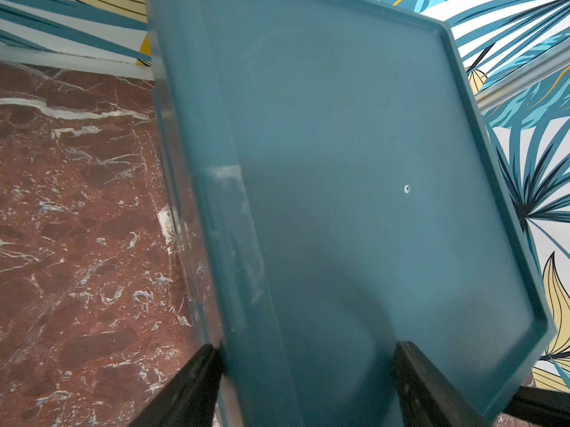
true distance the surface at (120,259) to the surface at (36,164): 0.11 meters
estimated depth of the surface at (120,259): 0.26 meters
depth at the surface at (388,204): 0.11 meters
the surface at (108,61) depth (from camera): 0.30 meters
